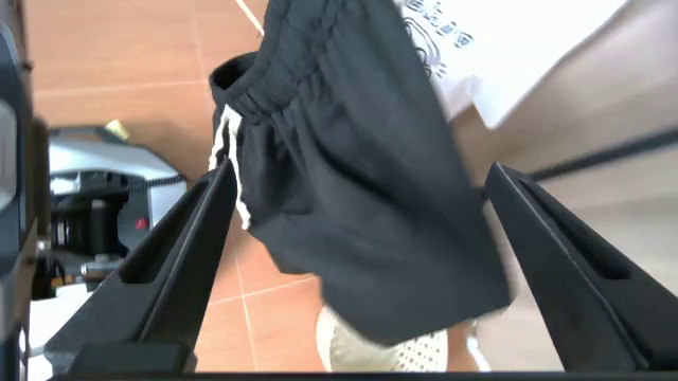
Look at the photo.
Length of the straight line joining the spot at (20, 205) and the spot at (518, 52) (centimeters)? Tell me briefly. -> Close to 70.3 cm.
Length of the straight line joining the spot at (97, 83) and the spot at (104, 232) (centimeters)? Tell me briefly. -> Close to 62.0 cm.
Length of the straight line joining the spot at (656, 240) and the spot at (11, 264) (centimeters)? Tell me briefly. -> Close to 99.3 cm.
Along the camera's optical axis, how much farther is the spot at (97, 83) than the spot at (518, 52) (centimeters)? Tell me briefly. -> Approximately 65.7 cm.
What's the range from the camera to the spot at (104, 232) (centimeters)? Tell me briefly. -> Estimated at 93.3 cm.
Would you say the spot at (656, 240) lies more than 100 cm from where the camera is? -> No
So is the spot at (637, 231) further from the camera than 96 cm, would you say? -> No
